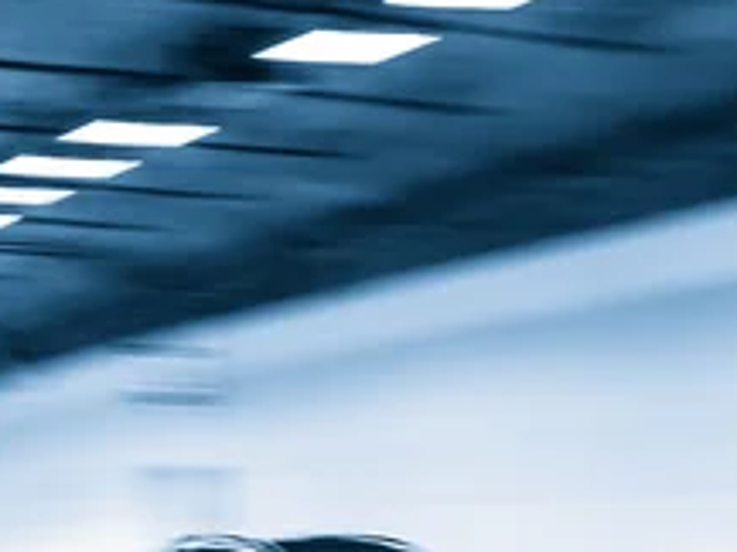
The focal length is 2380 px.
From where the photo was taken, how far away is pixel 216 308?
34.6 metres

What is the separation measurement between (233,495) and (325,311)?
3.65 meters

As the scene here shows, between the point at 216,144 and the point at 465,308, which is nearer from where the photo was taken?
the point at 216,144

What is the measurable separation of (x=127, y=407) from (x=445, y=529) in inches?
458

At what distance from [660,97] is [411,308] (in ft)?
33.3

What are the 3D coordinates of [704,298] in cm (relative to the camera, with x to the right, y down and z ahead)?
(335, 22, 2370)

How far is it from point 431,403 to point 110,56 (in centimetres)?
1209

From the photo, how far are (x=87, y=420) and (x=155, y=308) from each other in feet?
23.7

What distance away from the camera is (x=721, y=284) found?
76.9ft

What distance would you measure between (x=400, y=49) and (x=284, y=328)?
1596cm

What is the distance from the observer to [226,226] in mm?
26680

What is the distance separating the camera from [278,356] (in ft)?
109

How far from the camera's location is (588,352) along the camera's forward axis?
25731 mm

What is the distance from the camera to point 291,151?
71.7ft

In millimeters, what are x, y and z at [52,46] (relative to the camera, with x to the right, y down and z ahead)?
(-2232, -1624, 17035)

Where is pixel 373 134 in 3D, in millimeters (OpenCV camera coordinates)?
(46, -1243, 21108)

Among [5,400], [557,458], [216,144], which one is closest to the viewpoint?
[216,144]

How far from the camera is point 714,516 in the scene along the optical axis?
76.4 feet

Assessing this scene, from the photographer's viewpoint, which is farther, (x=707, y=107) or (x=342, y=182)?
(x=342, y=182)

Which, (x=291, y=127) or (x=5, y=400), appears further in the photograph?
(x=5, y=400)

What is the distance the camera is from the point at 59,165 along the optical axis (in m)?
22.3

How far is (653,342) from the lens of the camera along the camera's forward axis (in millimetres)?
24572

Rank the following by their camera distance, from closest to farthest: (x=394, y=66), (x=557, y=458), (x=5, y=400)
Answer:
(x=394, y=66) → (x=557, y=458) → (x=5, y=400)
